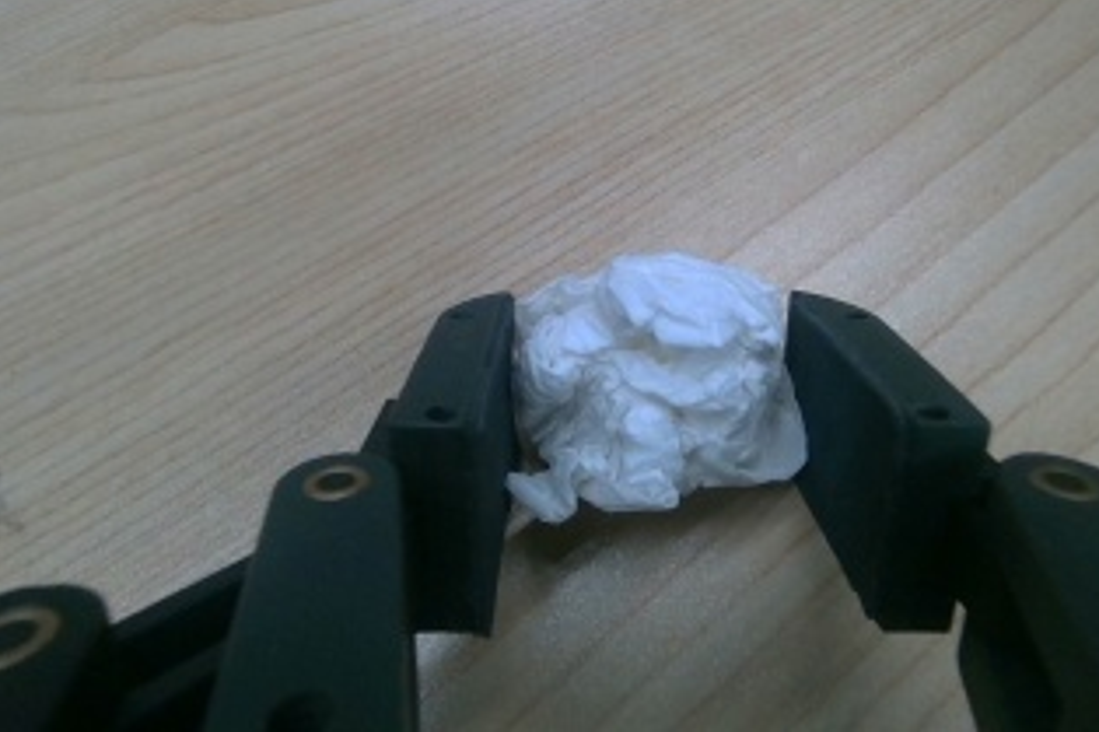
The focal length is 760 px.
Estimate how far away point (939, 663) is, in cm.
9.7
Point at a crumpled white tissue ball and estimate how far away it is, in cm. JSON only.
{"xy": [652, 383], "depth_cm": 8.3}
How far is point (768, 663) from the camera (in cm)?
9.7
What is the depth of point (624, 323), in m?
0.08
